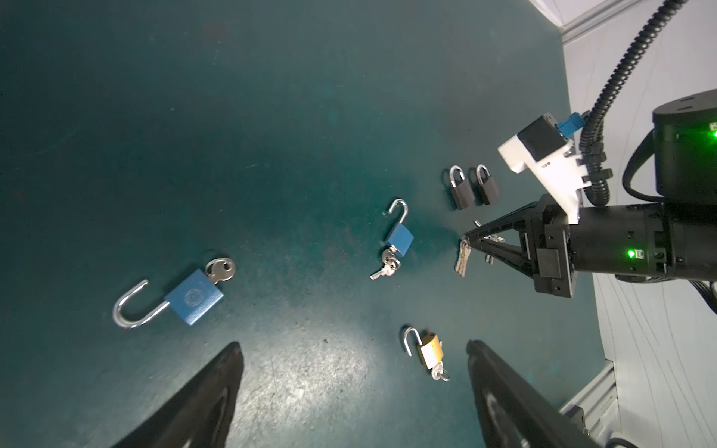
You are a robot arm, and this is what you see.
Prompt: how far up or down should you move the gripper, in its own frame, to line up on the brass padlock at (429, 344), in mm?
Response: 143 mm down

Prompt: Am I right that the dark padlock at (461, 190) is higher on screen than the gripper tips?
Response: yes

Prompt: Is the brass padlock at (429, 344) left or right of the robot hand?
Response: right

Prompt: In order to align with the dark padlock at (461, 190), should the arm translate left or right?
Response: right

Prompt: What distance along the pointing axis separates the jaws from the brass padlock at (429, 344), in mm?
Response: around 116 mm

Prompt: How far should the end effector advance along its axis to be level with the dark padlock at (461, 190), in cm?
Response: around 23.1 cm

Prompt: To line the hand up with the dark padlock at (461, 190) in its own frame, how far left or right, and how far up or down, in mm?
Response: 138 mm right and 28 mm down

